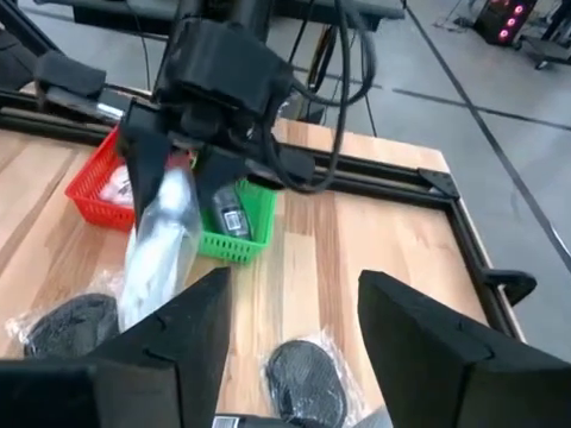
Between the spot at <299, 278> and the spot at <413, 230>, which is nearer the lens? The spot at <299, 278>
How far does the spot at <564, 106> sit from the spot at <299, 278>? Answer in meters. 4.32 meters
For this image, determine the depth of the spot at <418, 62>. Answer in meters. 3.73 meters
